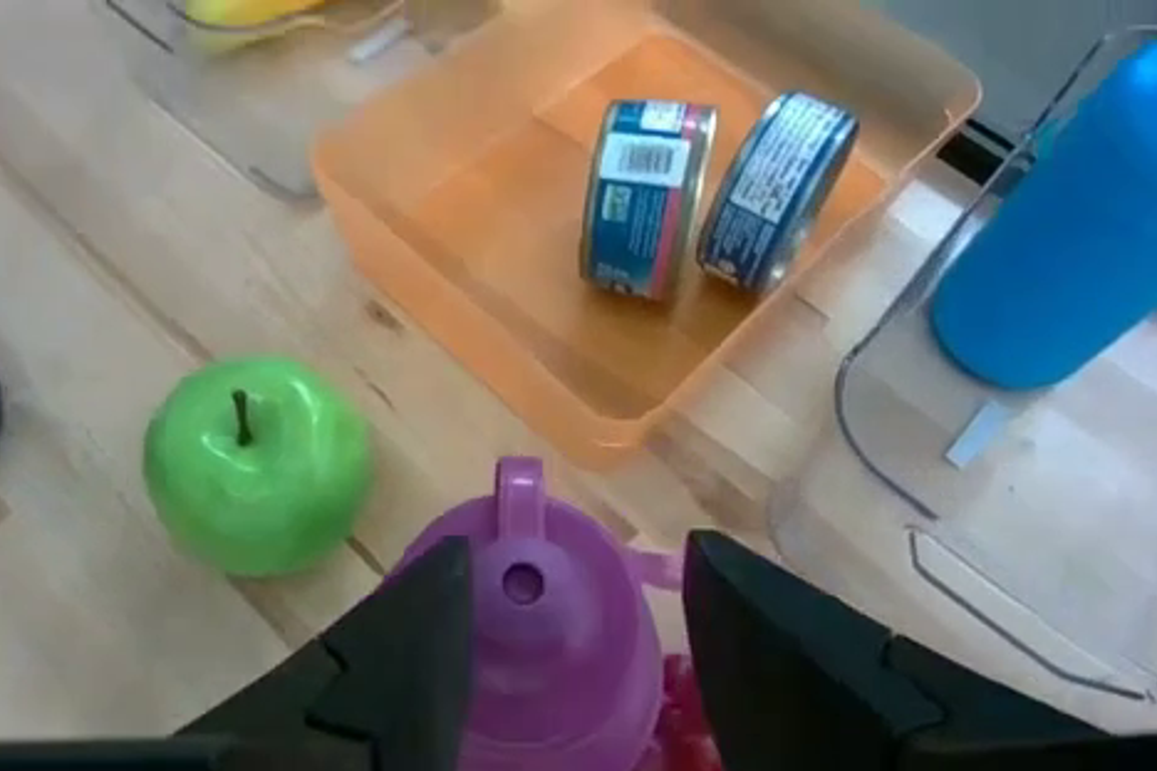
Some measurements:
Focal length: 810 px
<question>How wide is the can near (657, 135), so I know how far to open the claw? Reply in plain English.</question>
<answer>The real-world width of the can near (657, 135) is close to 42mm.</answer>
<question>Camera distance of the container near (1064, 529)? Reply in plain English.</question>
<answer>In this image, the depth of the container near (1064, 529) is roughly 341mm.</answer>
<question>What's nearer the camera in this picture, the can near (657, 135) or the orange bin? Reply in plain English.</question>
<answer>For the can near (657, 135) versus the orange bin, closer to the camera is the can.</answer>
<question>What's the biggest dimension of the can near (657, 135)? Reply in plain English.</question>
<answer>The true length of the can near (657, 135), not its pixel size, is 77mm.</answer>
